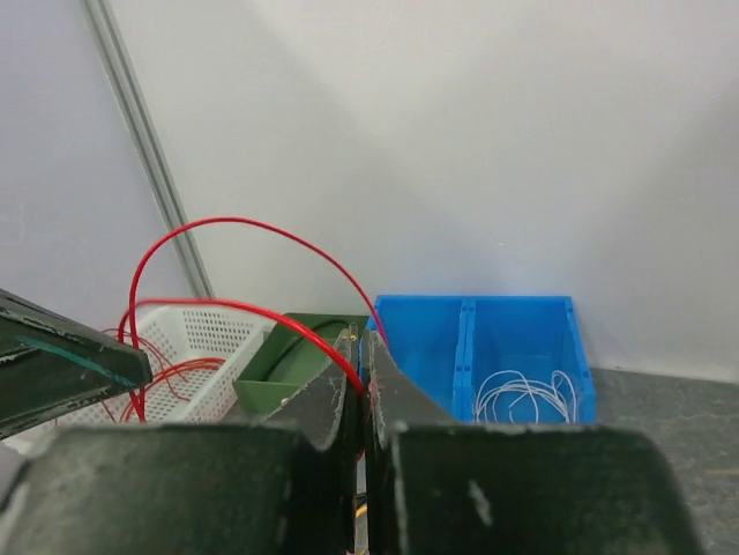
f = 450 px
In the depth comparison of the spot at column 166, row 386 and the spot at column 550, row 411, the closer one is the spot at column 550, row 411.
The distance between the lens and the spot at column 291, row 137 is 717 mm.
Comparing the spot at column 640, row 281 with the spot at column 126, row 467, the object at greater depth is the spot at column 640, row 281.
